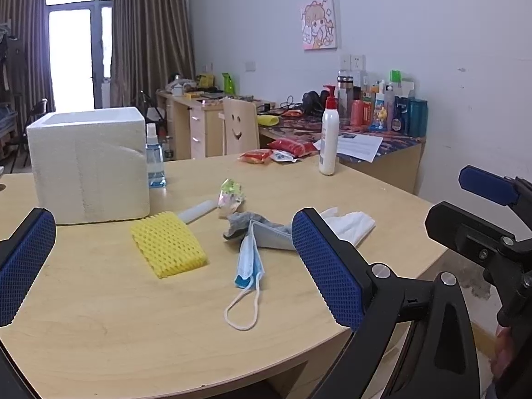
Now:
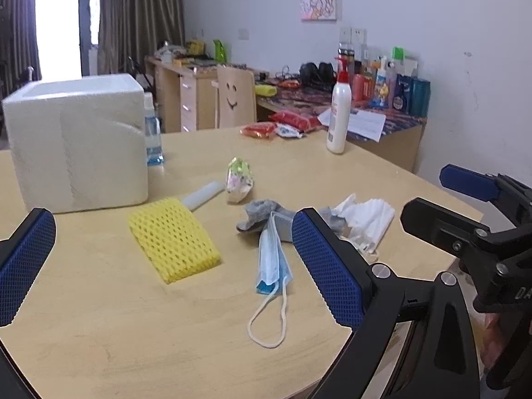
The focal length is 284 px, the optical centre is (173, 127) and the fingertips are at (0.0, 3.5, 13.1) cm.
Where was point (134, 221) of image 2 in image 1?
[136, 230]
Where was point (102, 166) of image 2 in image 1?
[109, 184]
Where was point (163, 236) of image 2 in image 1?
[159, 242]
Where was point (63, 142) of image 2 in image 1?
[76, 163]
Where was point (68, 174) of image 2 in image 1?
[80, 191]
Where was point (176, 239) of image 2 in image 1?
[170, 243]
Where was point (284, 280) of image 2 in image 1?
[257, 276]
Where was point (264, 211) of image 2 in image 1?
[243, 219]
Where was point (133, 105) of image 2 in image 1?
[135, 133]
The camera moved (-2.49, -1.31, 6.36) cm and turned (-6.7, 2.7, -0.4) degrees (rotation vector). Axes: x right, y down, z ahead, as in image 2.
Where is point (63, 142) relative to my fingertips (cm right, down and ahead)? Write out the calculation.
Match in image 1: (76, 163)
Lens distortion: too large to triangulate
Depth by eye: about 32.5 cm
Right of the camera: about -13.2 cm
Down from the camera: about 1.9 cm
From the fingertips = (right, down, depth) - fingertips = (-13.2, 1.9, 32.5) - (0.0, 3.5, 13.1) = (-13.2, -1.6, 19.4) cm
If I closed now, would that point be between the fingertips? no
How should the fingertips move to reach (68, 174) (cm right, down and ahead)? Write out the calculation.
Match in image 1: (80, 191)
Lens distortion: too large to triangulate
Depth by eye: about 33.9 cm
Right of the camera: about -13.2 cm
Down from the camera: about 6.0 cm
From the fingertips = (right, down, depth) - fingertips = (-13.2, 6.0, 33.9) - (0.0, 3.5, 13.1) = (-13.2, 2.5, 20.8) cm
If I closed now, would that point be between the fingertips? no
